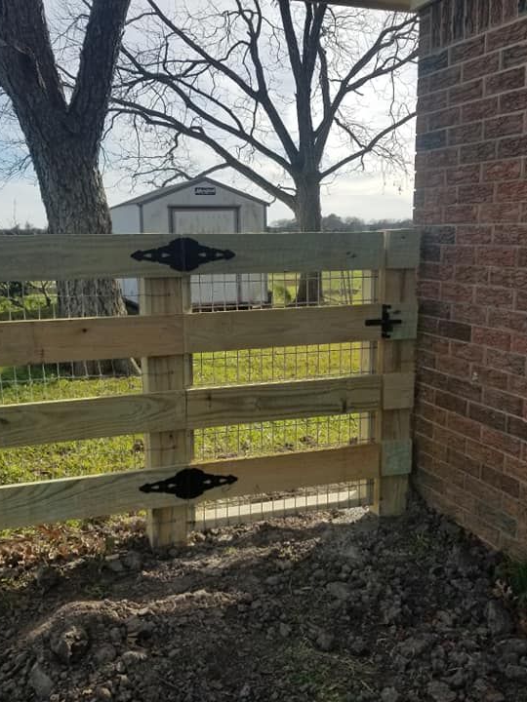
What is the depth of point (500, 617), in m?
2.404
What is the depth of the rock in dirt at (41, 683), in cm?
208.0
